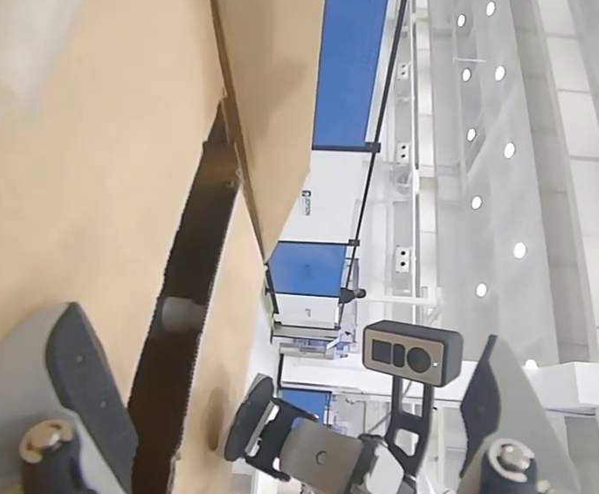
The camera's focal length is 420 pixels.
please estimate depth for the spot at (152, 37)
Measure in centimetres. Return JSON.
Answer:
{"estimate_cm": 15.2}
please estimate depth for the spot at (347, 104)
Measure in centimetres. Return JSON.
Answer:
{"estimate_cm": 282.4}
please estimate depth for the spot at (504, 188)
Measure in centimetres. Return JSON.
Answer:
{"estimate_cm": 665.1}
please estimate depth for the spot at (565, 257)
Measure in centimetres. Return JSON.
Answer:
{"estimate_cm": 601.1}
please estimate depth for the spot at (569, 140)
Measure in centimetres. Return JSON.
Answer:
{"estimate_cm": 615.8}
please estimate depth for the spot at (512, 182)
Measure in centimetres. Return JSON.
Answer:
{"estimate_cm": 660.5}
